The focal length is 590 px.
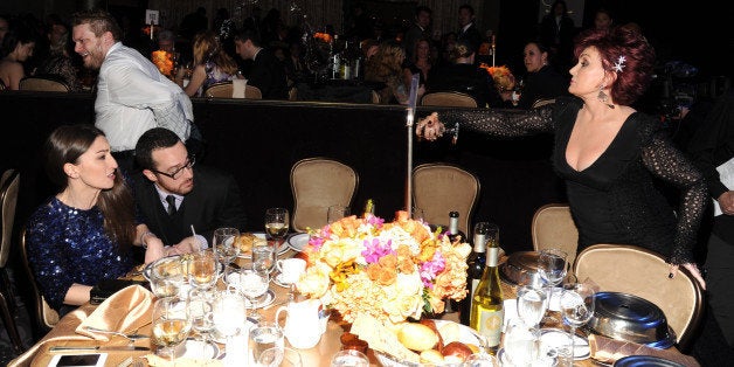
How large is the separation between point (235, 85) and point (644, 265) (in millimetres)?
4223

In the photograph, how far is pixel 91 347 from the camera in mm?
1710

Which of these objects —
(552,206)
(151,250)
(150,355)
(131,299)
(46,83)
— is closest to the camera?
(150,355)

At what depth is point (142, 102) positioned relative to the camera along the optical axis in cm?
353

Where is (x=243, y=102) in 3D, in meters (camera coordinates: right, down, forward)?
(-0.94, -0.62, 4.47)

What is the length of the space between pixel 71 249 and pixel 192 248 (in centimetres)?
54

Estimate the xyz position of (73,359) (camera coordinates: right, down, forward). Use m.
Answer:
(-0.82, 0.49, 1.64)

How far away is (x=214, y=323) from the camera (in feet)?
5.61

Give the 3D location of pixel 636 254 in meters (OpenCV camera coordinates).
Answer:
(1.10, 0.29, 2.40)

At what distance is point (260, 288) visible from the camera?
1.92 m

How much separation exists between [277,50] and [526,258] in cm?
727

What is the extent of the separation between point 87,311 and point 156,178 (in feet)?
3.49

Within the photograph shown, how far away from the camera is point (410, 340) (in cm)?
155

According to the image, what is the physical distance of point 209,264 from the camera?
1.92 metres

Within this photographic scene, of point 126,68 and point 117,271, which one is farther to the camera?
point 126,68

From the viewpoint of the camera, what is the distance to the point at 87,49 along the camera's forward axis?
3.59 m

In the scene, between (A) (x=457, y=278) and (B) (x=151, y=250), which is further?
(B) (x=151, y=250)

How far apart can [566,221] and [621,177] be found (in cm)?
46

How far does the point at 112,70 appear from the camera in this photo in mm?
3498

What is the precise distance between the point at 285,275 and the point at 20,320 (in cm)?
239

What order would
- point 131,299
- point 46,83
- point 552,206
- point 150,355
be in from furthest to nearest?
point 46,83 > point 552,206 > point 131,299 > point 150,355

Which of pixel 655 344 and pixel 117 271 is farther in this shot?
pixel 117 271

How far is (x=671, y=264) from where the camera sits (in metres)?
2.31
